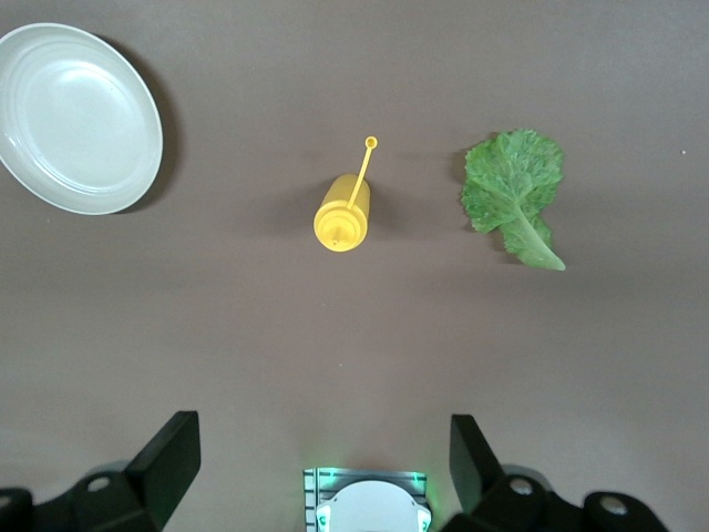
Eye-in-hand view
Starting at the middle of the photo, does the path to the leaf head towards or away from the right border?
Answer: Towards.
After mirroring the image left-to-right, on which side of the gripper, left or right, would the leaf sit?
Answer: Left.
